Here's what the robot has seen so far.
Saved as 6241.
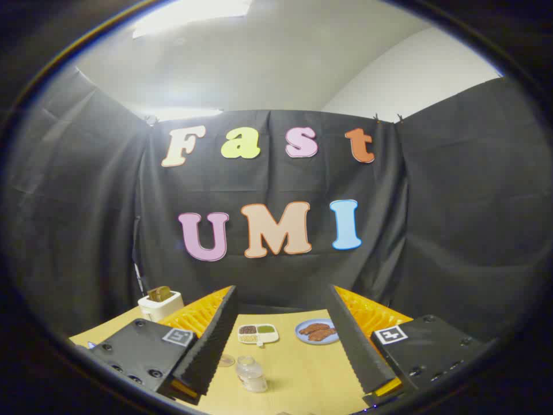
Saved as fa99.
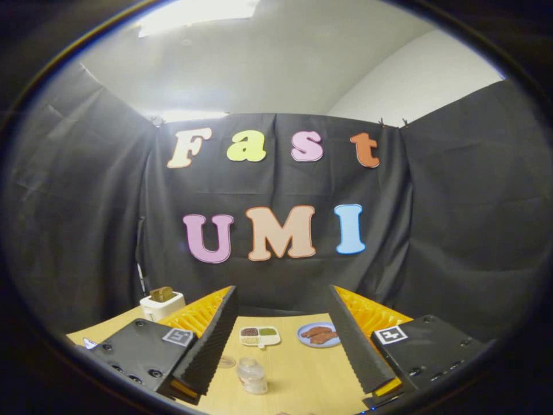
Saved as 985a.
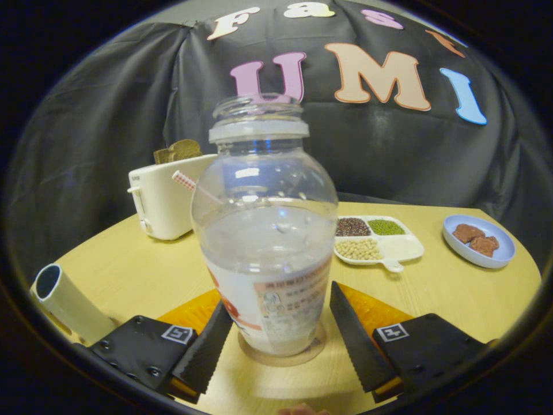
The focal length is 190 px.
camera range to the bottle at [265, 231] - 6.5 centimeters
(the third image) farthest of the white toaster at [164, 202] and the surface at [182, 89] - The surface at [182, 89]
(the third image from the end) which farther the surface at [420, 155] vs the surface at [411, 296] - The surface at [420, 155]
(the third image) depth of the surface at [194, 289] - 20.5 centimeters
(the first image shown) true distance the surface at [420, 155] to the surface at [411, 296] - 96.6 centimeters
